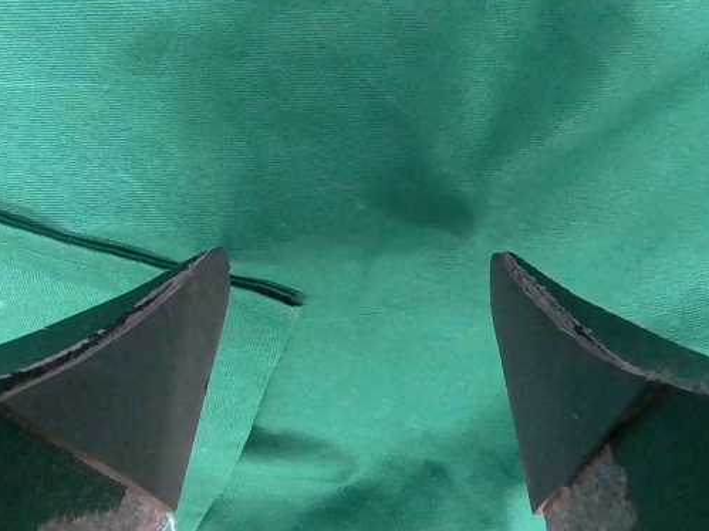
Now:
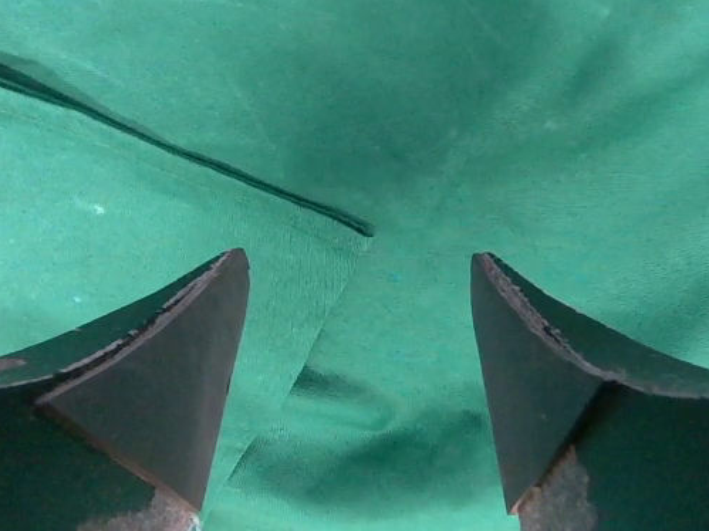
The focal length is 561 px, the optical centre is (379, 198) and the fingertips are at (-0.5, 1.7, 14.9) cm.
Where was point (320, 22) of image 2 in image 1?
[199, 98]
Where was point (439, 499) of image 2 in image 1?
out of view
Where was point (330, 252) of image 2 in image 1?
[259, 322]
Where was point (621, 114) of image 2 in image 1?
[546, 168]
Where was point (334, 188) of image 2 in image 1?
[250, 263]
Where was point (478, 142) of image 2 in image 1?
[392, 210]
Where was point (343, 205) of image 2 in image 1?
[264, 277]
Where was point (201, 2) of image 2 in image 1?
[63, 87]
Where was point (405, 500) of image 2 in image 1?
out of view
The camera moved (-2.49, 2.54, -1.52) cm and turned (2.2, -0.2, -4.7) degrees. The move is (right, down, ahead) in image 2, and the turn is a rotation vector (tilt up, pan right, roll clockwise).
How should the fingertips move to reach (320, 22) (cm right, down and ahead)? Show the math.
Same point in image 1: (199, 98)
Lens distortion: small
Without the rotation = (199, 98) rotated by (-2.2, 0.2, 4.7) degrees = (210, 106)
Disparity in x = 210 − 320 = -110 px
Pixels from centre = 210 − 379 = -169 px
Depth = (focal length × move right − pixels from centre × move ahead) ÷ disparity = (561 × (-2.49) − (-169) × (-1.52)) ÷ (-110) = (-1396.89 − 256.88) ÷ (-110) = -1653.77 ÷ (-110) = 15.0 cm
Right of the camera = (x − centre x) × depth ÷ focal length = (320 − 379) × 15.0 ÷ 561 = -1.6 cm
Down from the camera = (y − centre y) × depth ÷ focal length = (22 − 198) × 15.0 ÷ 561 = -4.7 cm
Offset = (right, down, depth) − fingertips = (-1.6, -4.7, 15.0) − (-0.5, 1.7, 14.9) = (-1.1, -6.4, 0.1) cm
If I closed now, would that point be between the fingertips? no
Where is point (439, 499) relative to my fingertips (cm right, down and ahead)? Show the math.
Same point in image 1: out of view, so can't triangulate
Depth ≈ 26.0 cm
Right of the camera ≈ 2.8 cm
Down from the camera ≈ 14.1 cm
Offset = (right, down, depth) − fingertips = (2.8, 14.1, 26.0) − (-0.5, 1.7, 14.9) = (3.3, 12.4, 11.1) cm
If I closed now, would that point be between the fingertips? no
